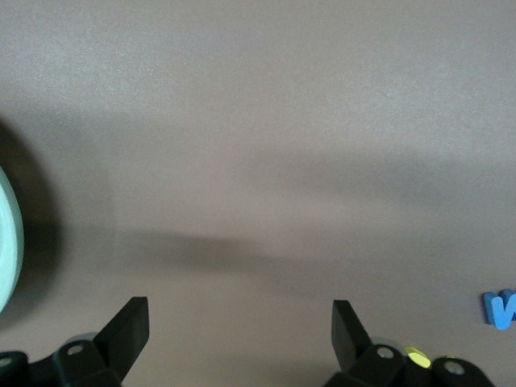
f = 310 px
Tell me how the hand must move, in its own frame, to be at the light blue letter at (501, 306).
20.2 centimeters to the right, 3.3 centimeters down, 8.1 centimeters forward
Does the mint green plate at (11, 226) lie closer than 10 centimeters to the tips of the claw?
no
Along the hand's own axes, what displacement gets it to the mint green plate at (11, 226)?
14.5 centimeters to the left, 4.1 centimeters up, 3.3 centimeters forward
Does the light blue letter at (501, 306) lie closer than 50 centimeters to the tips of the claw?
yes
